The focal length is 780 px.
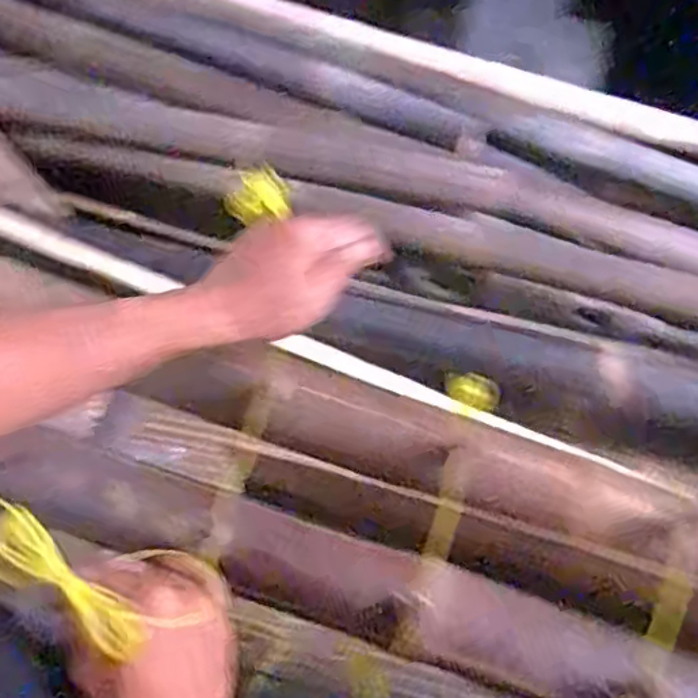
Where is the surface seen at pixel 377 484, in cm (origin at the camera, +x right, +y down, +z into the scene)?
(2.0, 9.5, 54.5)

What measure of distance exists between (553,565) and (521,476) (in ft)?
0.21

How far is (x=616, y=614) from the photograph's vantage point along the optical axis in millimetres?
534

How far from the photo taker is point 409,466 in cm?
55.1

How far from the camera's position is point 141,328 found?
48.2cm

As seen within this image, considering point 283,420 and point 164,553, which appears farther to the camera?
point 283,420

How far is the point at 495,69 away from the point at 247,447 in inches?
45.13

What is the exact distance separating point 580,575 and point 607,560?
22 mm

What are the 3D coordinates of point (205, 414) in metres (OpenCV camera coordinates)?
(-0.104, 0.047, 0.561)

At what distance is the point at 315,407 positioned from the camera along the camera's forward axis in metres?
0.57

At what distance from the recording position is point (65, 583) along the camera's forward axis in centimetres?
41.5

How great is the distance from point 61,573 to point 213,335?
0.17 meters

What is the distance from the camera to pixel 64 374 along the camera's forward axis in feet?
1.54

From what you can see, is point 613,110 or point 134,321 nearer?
point 134,321

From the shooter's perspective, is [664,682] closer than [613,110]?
Yes

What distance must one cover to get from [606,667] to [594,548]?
8.0 cm

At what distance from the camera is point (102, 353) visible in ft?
1.56

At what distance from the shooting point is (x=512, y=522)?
1.739 feet

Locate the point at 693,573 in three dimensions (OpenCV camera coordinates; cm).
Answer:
(22.9, 15.0, 51.6)

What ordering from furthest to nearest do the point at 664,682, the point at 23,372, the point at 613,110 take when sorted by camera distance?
the point at 613,110 → the point at 664,682 → the point at 23,372

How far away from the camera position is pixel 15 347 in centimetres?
44.8

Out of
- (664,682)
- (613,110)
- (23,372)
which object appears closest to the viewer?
(23,372)

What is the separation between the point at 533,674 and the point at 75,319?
377 millimetres
